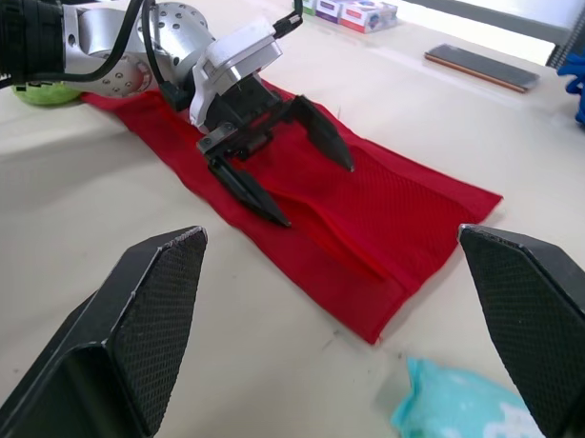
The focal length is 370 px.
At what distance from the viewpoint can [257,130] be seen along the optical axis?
28.9cm

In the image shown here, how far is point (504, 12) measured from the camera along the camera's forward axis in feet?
2.33

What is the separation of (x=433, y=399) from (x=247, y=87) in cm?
22.9

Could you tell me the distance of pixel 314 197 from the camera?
28.9 centimetres

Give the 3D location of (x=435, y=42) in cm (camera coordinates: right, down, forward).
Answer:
(23.6, -29.2, 60.2)

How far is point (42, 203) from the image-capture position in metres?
0.28

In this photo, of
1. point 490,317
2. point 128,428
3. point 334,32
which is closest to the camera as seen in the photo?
point 128,428

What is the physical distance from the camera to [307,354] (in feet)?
0.68

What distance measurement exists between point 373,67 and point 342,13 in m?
0.17

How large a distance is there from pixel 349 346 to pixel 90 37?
0.29 metres

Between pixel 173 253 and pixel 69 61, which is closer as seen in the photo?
pixel 173 253

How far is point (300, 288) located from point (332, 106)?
0.25m

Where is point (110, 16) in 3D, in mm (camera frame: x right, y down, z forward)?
(-141, -158, 284)

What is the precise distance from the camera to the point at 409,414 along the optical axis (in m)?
0.18

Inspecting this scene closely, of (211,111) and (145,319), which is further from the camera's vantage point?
(211,111)

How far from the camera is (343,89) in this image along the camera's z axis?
447mm

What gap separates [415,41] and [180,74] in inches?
18.23

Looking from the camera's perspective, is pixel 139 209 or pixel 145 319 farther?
pixel 139 209

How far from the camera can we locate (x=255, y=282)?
0.791ft

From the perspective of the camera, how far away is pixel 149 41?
0.28 meters

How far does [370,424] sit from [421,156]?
9.80 inches

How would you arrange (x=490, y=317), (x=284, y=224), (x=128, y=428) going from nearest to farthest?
(x=128, y=428)
(x=490, y=317)
(x=284, y=224)

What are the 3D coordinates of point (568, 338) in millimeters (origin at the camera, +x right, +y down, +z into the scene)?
(47, 20, 62)
